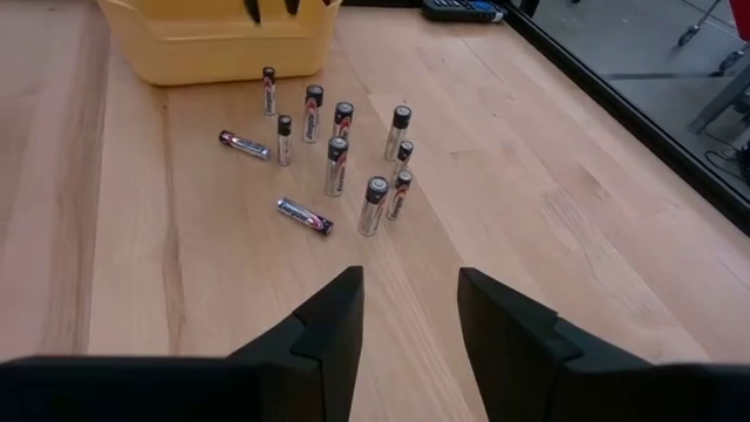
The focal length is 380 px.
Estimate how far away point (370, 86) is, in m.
0.405
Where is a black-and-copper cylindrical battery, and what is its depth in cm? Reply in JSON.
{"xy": [336, 144], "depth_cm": 26.2}
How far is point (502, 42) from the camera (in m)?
0.540
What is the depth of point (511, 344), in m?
0.073
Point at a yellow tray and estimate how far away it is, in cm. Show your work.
Position in the image: (193, 41)
Opposite edges: (118, 42), (328, 42)
Apparent span = 328 - 118 = 210 px
Actual span ≈ 17.8 cm
Depth = focal length * actual span / apparent span = 380 * 17.8 / 210 = 32.2 cm
